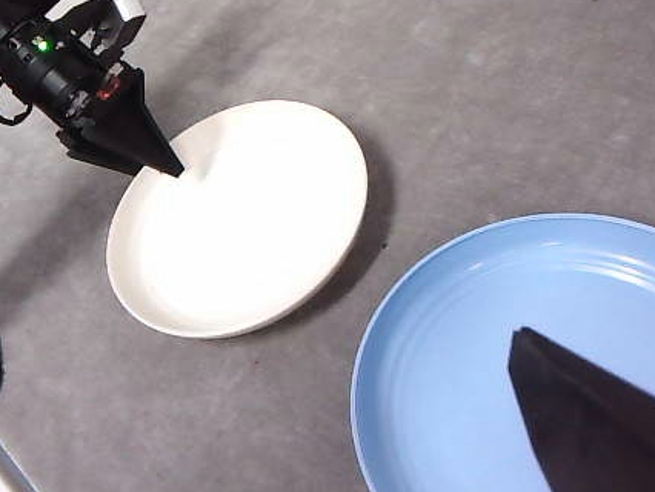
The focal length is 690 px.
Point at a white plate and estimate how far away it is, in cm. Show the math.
Location: (220, 248)
Edges: (137, 317), (341, 123)
Apparent span = √((341 − 137)² + (317 − 123)²) = 282 px
Real span ≈ 19.1 cm
Depth = focal length × real span / apparent span = 690 × 19.1 / 282 = 46.7 cm
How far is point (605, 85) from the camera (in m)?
0.45
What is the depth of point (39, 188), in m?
0.64
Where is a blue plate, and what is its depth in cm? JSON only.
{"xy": [620, 291], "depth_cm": 35.7}
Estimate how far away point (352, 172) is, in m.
0.46
